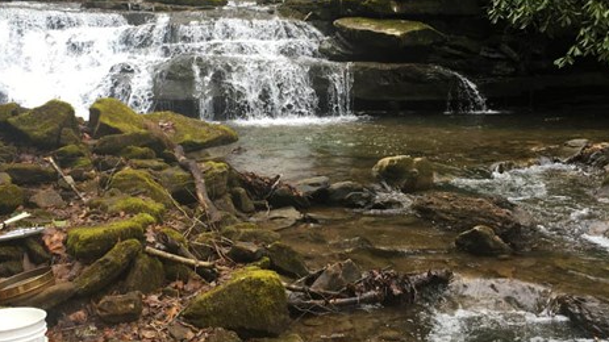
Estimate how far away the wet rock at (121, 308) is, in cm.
419.1
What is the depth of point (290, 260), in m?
5.500
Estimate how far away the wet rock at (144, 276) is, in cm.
466.8
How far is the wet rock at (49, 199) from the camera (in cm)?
610.2
